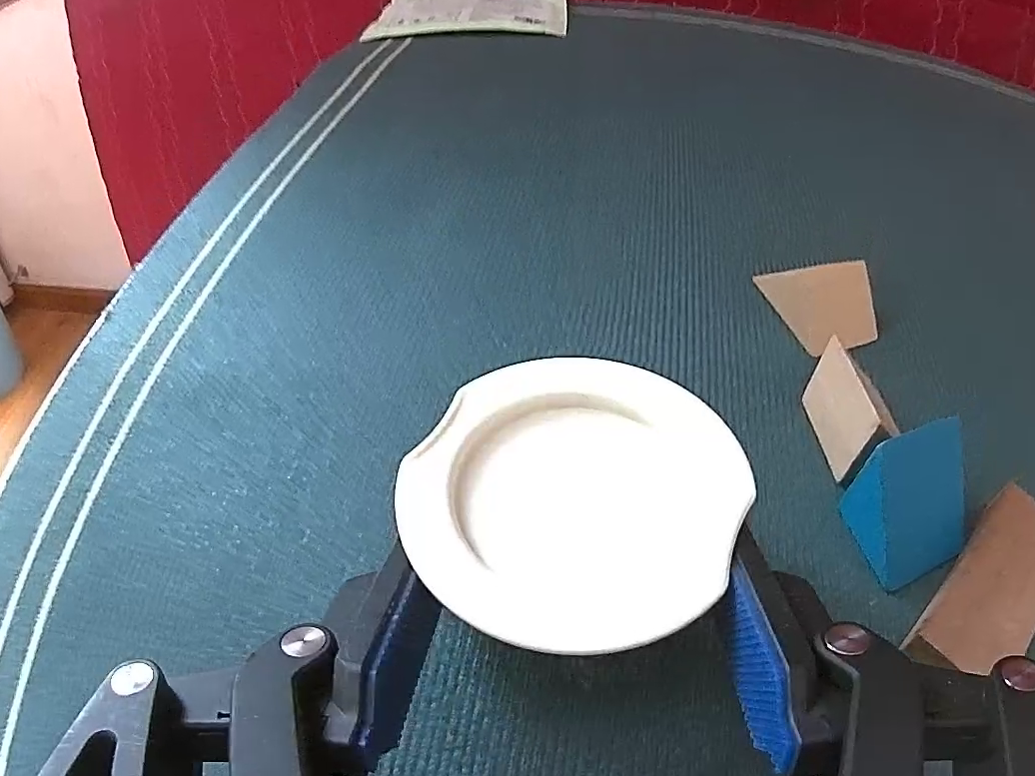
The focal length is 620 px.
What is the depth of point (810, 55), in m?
0.391
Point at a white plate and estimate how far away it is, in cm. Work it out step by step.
Location: (574, 504)
Edges: (410, 453), (730, 556)
Size in the image = sqrt((730 - 410)^2 + (556 - 453)^2) = 336 px
Physical size ≈ 6.2 cm
Distance = focal length * physical size / size in the image = 620 * 6.2 / 336 = 11.4 cm
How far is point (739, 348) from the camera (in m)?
0.187
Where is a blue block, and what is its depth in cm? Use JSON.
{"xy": [902, 504], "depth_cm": 12.8}
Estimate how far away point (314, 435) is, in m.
0.158
